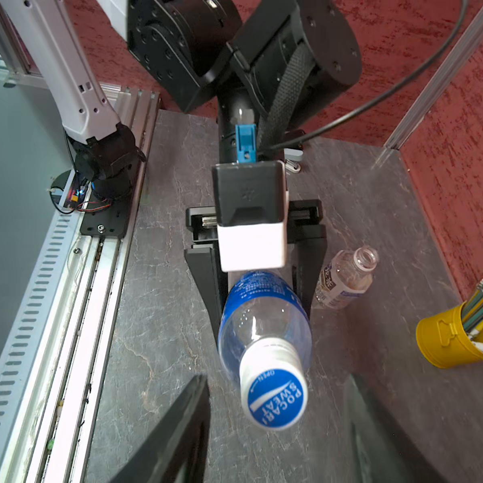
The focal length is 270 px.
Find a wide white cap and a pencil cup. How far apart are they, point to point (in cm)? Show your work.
Wide white cap: at (274, 386), depth: about 11.2 cm
Pencil cup: at (446, 346), depth: about 47.5 cm
Gap in the image plane: about 32.6 cm
Depth gap = 47.5 - 11.2 = 36.3 cm
Distance = sqrt(gap in the image plane^2 + depth gap^2) = sqrt(32.6^2 + 36.3^2) = 48.8 cm
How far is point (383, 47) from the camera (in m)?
0.658
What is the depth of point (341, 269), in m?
0.371
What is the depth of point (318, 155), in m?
0.749
